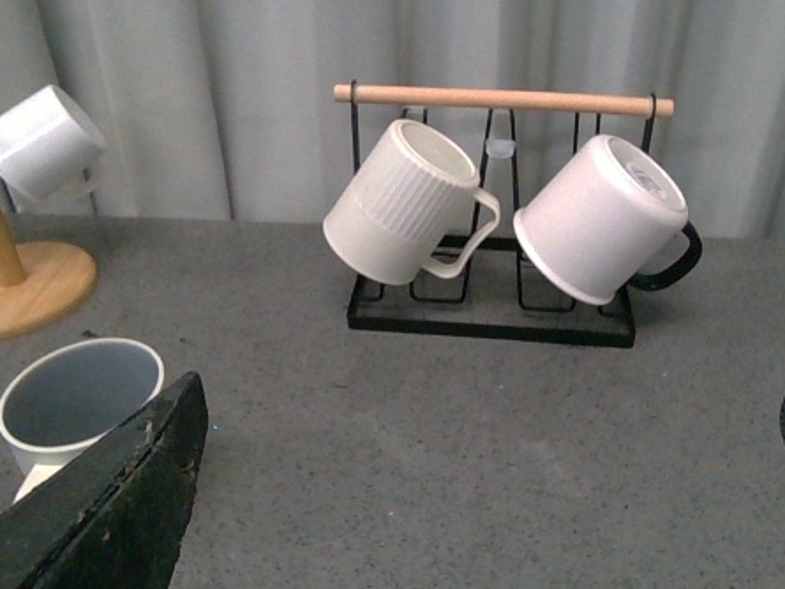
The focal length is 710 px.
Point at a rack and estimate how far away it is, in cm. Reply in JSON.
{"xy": [501, 297], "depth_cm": 59.3}
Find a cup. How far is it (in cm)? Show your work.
Position in the image: (411, 189)
Edges: (368, 277), (461, 151)
Span in the image = sqrt((461 - 368)^2 + (277 - 151)^2) = 157 px
Real span: about 11.4 cm
Depth = focal length * real span / span in the image = 710 * 11.4 / 157 = 51.6 cm
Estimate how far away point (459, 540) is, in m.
0.395
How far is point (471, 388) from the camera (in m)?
0.502
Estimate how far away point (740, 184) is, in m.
0.668
